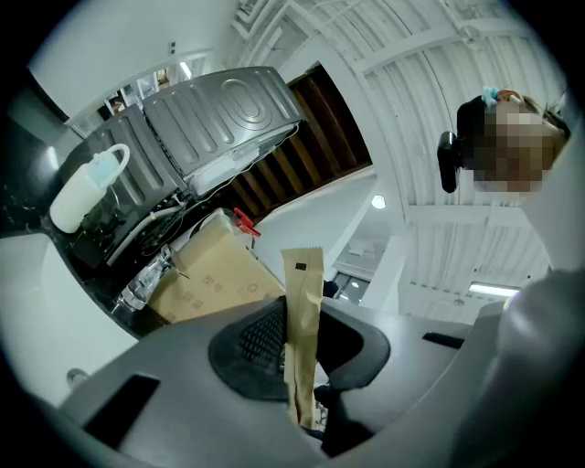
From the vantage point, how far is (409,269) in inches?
88.06

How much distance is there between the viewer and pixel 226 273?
34.1 centimetres

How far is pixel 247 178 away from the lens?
1.96 m

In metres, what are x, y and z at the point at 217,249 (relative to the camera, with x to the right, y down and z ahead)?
(-0.198, 0.052, 0.326)

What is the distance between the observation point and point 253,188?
202.8cm

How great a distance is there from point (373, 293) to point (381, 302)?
0.14 m

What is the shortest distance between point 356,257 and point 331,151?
6.48 meters

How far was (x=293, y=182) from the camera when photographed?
6.102 feet

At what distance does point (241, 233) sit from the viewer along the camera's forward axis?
611 millimetres

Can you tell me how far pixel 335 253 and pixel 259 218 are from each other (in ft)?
6.05

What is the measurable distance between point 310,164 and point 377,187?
0.89 meters

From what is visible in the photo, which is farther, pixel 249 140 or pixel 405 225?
pixel 405 225

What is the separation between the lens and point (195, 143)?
463 millimetres

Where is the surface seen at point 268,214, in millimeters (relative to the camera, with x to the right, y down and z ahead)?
(-490, -284, 2604)

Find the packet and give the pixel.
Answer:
(303,303)

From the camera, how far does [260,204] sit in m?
2.19

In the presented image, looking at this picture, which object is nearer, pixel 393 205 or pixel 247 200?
pixel 393 205

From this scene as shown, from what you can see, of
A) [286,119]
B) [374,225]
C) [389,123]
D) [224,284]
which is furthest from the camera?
[374,225]
